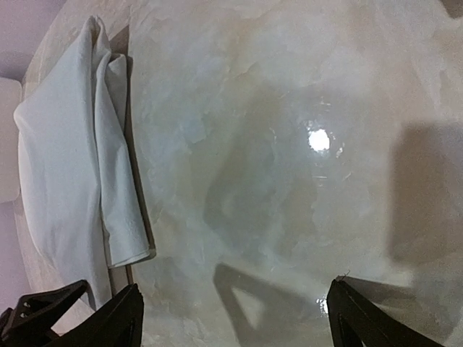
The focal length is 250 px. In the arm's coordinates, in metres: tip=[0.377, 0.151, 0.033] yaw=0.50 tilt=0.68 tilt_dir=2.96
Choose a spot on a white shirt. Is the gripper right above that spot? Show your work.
White shirt: at (72, 159)
Where the gripper would land: (262, 277)
Error right in the picture ≈ -0.153 m
Error up in the picture ≈ 0.066 m
Picture right, in the arm's axes = (cos(yaw), sin(yaw)) = (cos(0.50), sin(0.50)) = (0.878, 0.479)
Picture up, in the arm's axes = (-sin(yaw), cos(yaw)) = (-0.479, 0.878)
Move = error right × picture right + error up × picture up = -0.153 × (0.878, 0.479) + 0.066 × (-0.479, 0.878) = (-0.166, -0.015) m
Target = tip + move = (0.377, 0.151) + (-0.166, -0.015) = (0.211, 0.136) m
Length of the move = √((-0.166)² + (-0.015)²) = 0.167 m
Lined up (within 0.02 m)? 0.167 ≥ 0.02, so no
